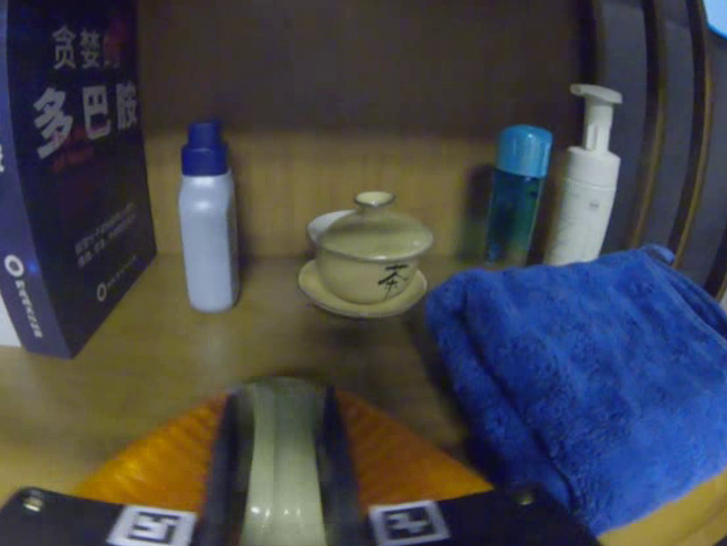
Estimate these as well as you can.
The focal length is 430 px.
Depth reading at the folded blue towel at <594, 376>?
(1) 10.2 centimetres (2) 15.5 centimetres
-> 2
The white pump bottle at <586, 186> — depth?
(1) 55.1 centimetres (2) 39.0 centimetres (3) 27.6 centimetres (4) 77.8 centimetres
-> 3
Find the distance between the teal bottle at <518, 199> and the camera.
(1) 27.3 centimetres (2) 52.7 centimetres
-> 1
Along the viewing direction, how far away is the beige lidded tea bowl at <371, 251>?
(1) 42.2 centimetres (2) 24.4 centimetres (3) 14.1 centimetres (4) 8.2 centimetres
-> 2
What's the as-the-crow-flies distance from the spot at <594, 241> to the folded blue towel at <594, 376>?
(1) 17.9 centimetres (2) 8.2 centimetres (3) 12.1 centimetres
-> 1
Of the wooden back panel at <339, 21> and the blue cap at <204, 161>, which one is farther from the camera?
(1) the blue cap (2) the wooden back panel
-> 2
